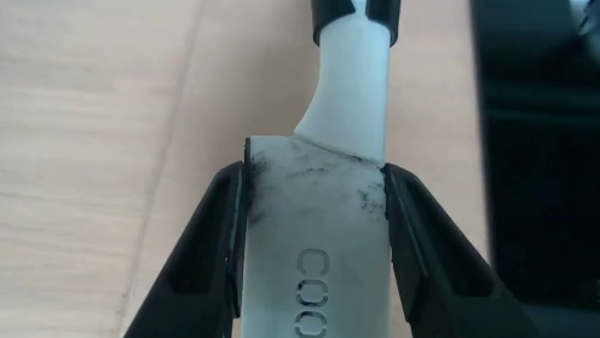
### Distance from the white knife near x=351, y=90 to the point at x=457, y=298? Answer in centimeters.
7.3 cm or so.

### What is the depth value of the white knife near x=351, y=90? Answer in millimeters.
I'd say 130 mm.

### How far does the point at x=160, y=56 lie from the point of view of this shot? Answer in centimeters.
The depth is 30.9 cm.

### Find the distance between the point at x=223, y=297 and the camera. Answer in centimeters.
I'd say 8.3 cm.

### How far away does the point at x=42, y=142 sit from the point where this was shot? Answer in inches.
10.8 in or so.

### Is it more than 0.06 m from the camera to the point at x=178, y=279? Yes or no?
yes

